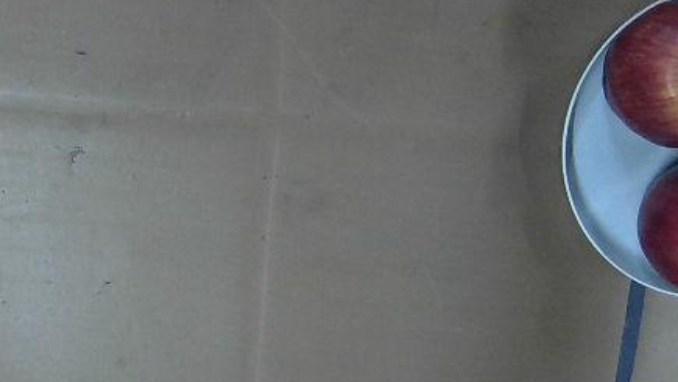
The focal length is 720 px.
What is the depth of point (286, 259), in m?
0.45
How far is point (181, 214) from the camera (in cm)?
44.3
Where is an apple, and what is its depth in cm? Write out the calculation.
Pixel: (670, 61)
Edges: (670, 0), (670, 145)
Span in pixels = 145 - 0 = 145 px
Real span ≈ 7.5 cm
Distance = focal length * real span / span in pixels = 720 * 7.5 / 145 = 37.2 cm
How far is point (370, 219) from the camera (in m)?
0.44
